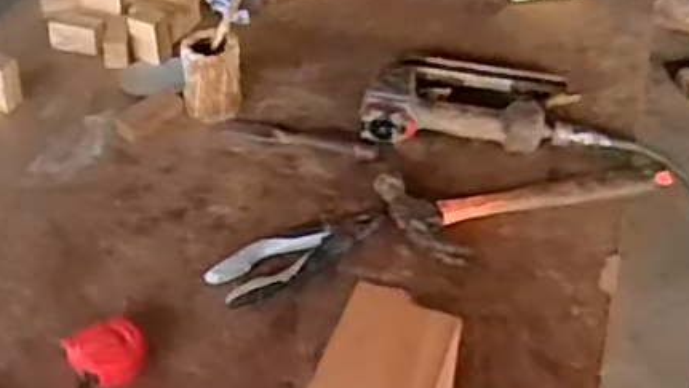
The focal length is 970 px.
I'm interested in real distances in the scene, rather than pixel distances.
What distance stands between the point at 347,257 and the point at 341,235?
0.088ft

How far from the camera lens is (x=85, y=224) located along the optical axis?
3.264 ft

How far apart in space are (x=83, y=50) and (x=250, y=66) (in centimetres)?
21.2

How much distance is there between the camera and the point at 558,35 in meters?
1.32

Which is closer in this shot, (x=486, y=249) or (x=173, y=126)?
(x=486, y=249)

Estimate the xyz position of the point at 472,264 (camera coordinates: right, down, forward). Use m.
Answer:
(0.123, 0.068, 0.976)

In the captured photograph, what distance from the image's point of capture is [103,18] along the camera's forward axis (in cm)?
118.1

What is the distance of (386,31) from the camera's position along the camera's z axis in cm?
126.6

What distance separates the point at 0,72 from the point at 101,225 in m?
0.24

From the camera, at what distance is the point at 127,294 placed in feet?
3.06

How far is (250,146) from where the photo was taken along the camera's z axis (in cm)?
108.2

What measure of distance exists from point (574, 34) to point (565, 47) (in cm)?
3.1

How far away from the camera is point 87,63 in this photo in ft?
3.87

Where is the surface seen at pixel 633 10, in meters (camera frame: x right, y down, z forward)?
(0.378, -0.244, 1.336)

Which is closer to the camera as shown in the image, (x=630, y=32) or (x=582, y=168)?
(x=582, y=168)

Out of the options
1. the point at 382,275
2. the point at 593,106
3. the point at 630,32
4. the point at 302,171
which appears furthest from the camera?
the point at 630,32

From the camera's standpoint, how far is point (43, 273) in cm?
94.1

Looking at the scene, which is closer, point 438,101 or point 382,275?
point 382,275

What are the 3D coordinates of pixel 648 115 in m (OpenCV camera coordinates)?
(0.701, -0.185, 2.377)

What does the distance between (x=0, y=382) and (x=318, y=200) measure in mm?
377

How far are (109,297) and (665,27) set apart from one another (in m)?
1.79

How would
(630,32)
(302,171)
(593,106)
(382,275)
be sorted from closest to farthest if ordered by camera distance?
(382,275) < (302,171) < (593,106) < (630,32)

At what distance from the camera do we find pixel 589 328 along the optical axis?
36.52 inches
